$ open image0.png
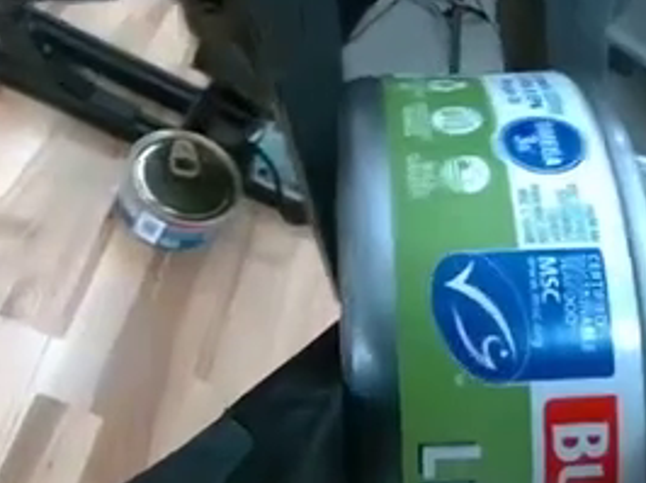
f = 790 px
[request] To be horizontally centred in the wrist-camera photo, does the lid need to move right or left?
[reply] Right.
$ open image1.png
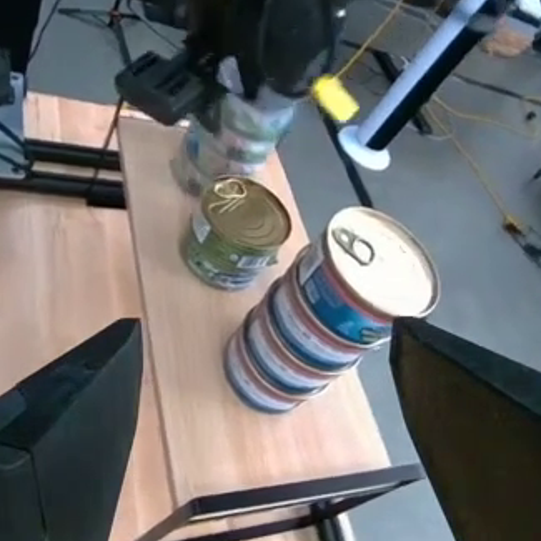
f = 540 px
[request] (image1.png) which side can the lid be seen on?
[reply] Right.
